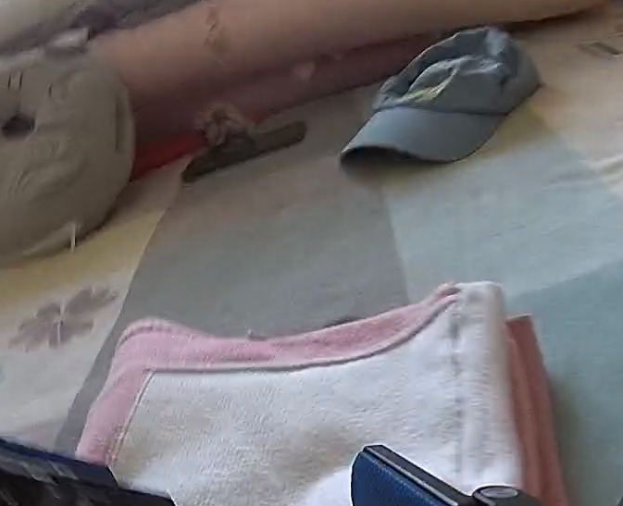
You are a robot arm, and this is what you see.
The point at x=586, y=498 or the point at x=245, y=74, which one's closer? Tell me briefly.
Going with the point at x=586, y=498.
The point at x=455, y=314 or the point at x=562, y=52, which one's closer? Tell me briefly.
Going with the point at x=455, y=314.
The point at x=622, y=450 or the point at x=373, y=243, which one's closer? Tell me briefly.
Going with the point at x=622, y=450.
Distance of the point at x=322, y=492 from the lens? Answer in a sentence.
The camera is 260 mm from the point at x=322, y=492.
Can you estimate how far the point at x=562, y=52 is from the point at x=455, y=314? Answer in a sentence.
It's about 605 mm.
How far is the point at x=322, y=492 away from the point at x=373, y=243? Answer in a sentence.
That's roughly 294 mm.
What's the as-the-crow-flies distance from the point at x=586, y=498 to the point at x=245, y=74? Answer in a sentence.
That's roughly 787 mm.
